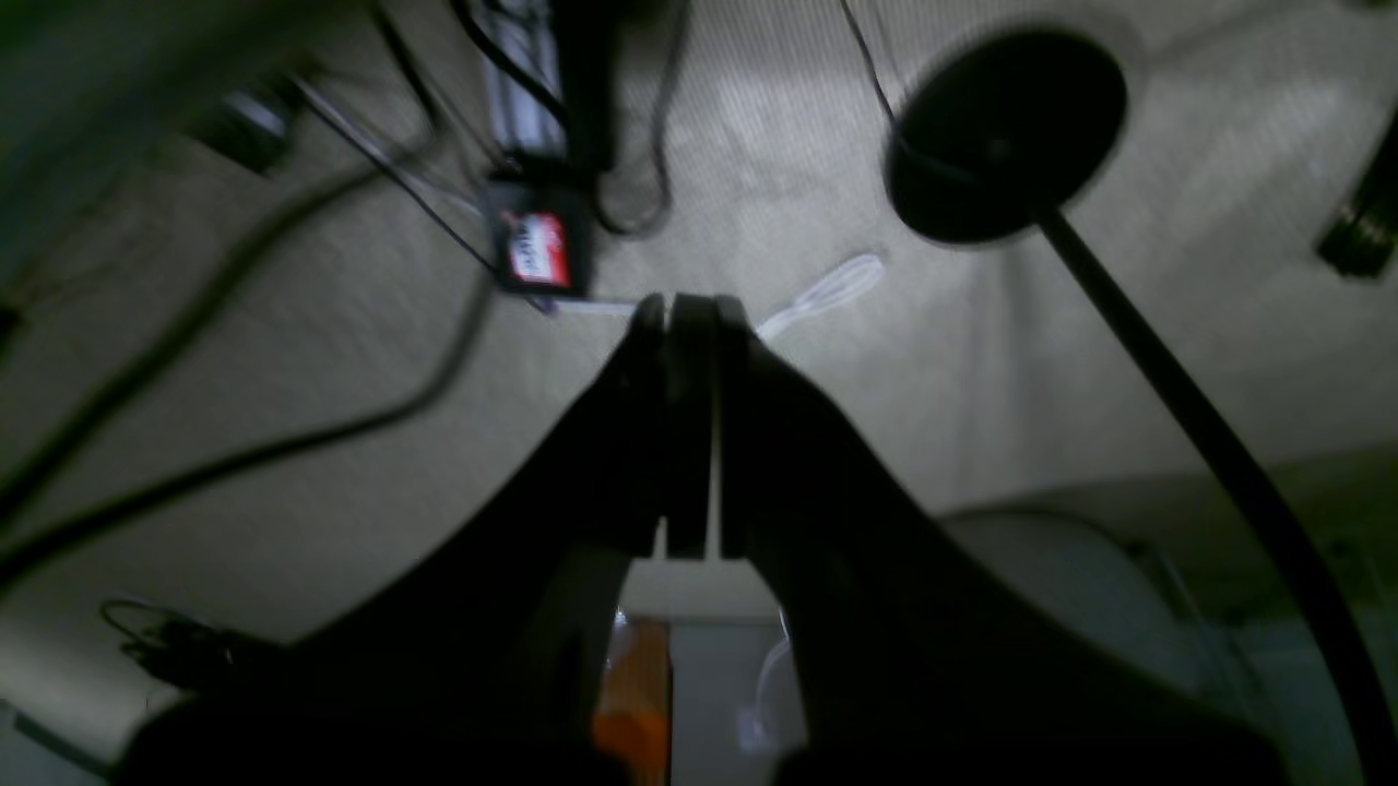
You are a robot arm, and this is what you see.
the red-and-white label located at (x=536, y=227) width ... 2.1 inches
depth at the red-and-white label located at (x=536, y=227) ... 21.9 inches
